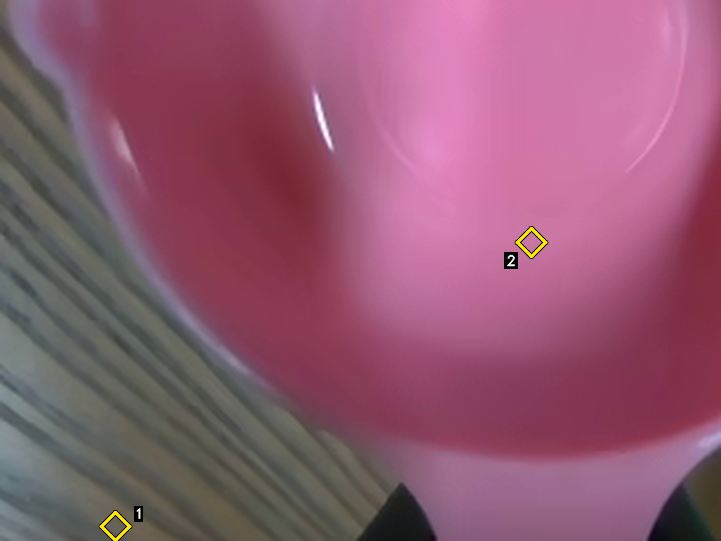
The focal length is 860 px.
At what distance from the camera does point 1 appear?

About 31.9 cm from the camera.

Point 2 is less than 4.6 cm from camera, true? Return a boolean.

false

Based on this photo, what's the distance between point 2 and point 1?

They're about 25.9 cm apart.

